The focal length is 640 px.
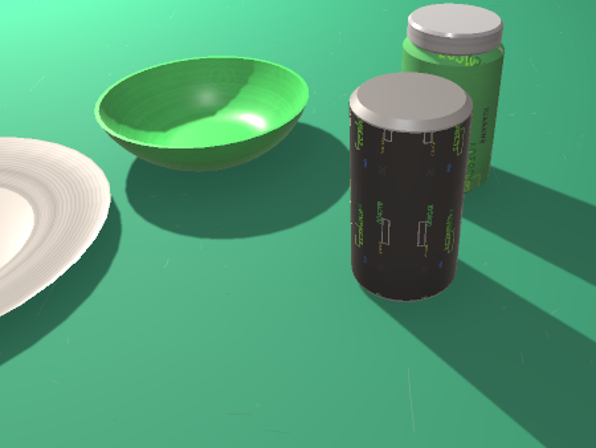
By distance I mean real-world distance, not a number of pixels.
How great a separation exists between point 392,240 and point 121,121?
27.5 centimetres

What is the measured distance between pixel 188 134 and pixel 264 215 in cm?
13.2

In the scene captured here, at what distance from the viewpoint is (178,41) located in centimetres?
73.2

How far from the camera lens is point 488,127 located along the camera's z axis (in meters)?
0.432

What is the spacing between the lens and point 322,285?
1.303 feet

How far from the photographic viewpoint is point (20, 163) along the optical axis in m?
0.511

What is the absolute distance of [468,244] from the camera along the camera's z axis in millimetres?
418

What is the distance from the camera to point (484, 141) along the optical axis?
17.18 inches

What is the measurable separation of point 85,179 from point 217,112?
13.7cm

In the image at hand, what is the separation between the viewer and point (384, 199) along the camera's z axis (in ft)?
1.102

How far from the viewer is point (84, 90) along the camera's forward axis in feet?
2.088

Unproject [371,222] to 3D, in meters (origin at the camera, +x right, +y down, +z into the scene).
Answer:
(0.041, -0.001, 0.351)

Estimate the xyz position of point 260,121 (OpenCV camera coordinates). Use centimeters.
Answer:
(-3.2, -8.9, 55.6)
